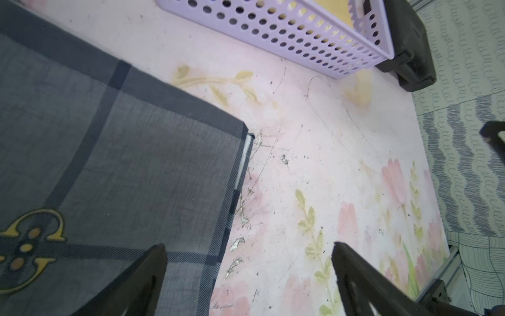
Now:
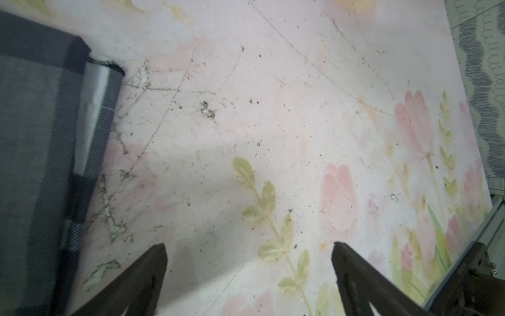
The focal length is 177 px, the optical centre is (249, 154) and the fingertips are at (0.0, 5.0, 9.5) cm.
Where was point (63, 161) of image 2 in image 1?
[233, 181]
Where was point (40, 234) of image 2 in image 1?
[222, 217]
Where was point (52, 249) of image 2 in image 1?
[225, 225]
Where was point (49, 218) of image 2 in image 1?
[226, 210]
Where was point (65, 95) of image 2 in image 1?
[239, 151]
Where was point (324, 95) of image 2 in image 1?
[341, 157]
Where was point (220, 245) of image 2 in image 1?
[287, 241]
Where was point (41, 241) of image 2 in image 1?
[222, 221]
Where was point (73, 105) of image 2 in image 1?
[240, 156]
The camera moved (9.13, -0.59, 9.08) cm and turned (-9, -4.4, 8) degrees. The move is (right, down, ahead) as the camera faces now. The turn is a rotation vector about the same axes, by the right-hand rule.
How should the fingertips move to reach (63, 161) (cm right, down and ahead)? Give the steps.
In image 1: (233, 181)
Lens distortion: small
Corrected for the turn = (233, 181) rotated by (9, 4.4, -8) degrees = (249, 154)
Parallax in x = 249 − 63 = 186 px
Pixels from centre = 249 − 249 = 0 px
Depth = (focal length × move right − pixels from centre × move ahead) ÷ parallax = (177 × 9.13 − 0 × 9.08) ÷ 186 = (1616.01 − 0) ÷ 186 = 1616.01 ÷ 186 = 8.7 cm
Right of the camera = (x − centre x) × depth ÷ focal length = (63 − 249) × 8.7 ÷ 177 = -9.1 cm
Down from the camera = (y − centre y) × depth ÷ focal length = (161 − 154) × 8.7 ÷ 177 = 0.3 cm
From the fingertips = (right, down, depth) − fingertips = (-9.1, 0.3, 8.7) − (0.0, 5.0, 9.5) = (-9.1, -4.7, -0.8) cm
Would closing now pinch that exact spot? no
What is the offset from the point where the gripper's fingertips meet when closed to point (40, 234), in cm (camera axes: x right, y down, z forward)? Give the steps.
In image 1: (222, 217)
Lens distortion: small
Corrected for the turn = (222, 217) rotated by (9, 4.4, -8) degrees = (243, 189)
Parallax in x = 243 − 40 = 203 px
Pixels from centre = 243 − 249 = -6 px
Depth = (focal length × move right − pixels from centre × move ahead) ÷ parallax = (177 × 9.13 − (-6) × 9.08) ÷ 203 = (1616.01 − (-54.48)) ÷ 203 = 1670.49 ÷ 203 = 8.2 cm
Right of the camera ≈ -9.7 cm
Down from the camera ≈ 3.5 cm
From the fingertips = (right, down, depth) − fingertips = (-9.7, 3.5, 8.2) − (0.0, 5.0, 9.5) = (-9.7, -1.5, -1.3) cm
Would closing now pinch that exact spot? no
